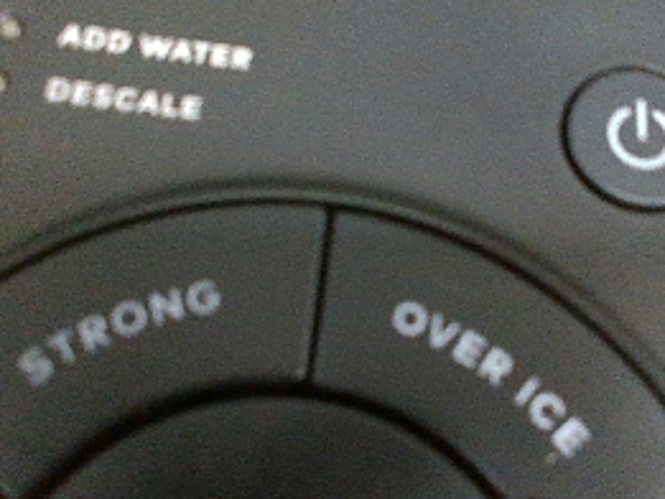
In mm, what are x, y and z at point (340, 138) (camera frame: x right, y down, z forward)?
(1, -9, 60)

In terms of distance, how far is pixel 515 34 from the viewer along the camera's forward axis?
0.063 m

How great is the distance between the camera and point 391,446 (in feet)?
0.173

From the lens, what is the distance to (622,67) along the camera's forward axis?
6.3 cm

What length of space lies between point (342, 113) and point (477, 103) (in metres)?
0.011

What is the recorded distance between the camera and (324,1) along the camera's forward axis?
6.4 cm

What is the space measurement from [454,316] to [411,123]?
0.016 m

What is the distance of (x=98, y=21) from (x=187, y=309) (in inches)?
0.98

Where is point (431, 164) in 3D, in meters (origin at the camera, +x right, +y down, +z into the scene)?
(0.008, -0.007, 0.060)

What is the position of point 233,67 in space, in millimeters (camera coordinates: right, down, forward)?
(-8, -14, 62)

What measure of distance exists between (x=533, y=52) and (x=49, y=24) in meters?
0.039

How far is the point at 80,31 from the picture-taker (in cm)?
6.2

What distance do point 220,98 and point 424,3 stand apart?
0.061 ft

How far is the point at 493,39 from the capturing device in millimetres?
63

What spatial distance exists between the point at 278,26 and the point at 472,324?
28 mm

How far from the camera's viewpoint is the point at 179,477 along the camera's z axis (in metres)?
0.052

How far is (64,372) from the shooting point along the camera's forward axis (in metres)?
0.054

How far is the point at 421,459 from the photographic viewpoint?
0.053 meters
